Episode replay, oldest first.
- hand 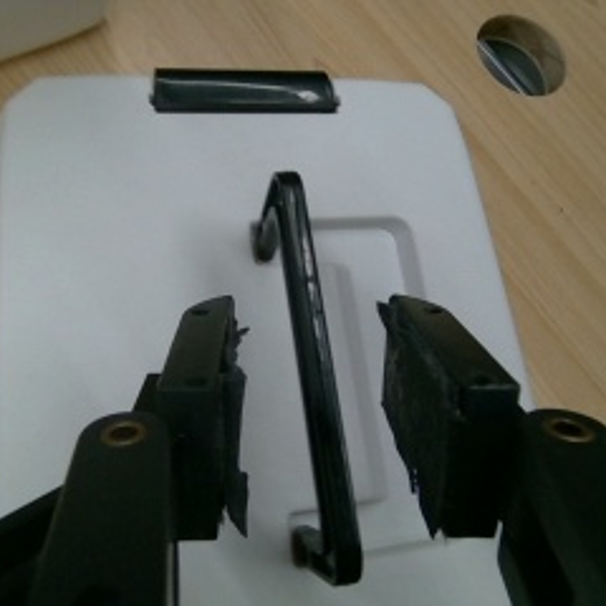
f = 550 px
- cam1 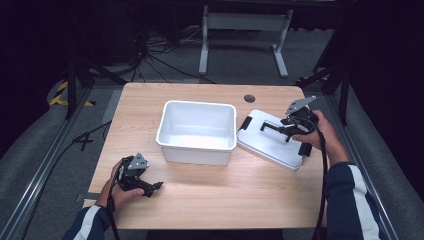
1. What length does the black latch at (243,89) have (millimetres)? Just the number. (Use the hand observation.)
69
